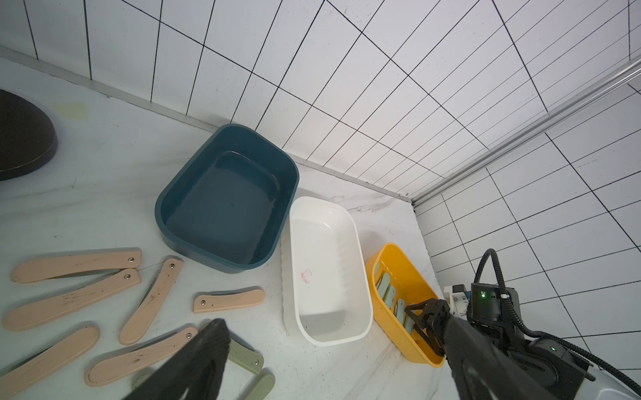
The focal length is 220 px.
which nearer pixel x=453, y=175 vs pixel x=306, y=235 ... pixel x=306, y=235
Euclidean pixel x=301, y=40–pixel x=164, y=242 ... 37.0 cm
the white box @ x=326, y=208 depth from viewpoint ... 48.4 cm
pixel x=429, y=91 distance from lens ... 51.1 cm
depth to pixel x=417, y=215 ... 91.1 cm
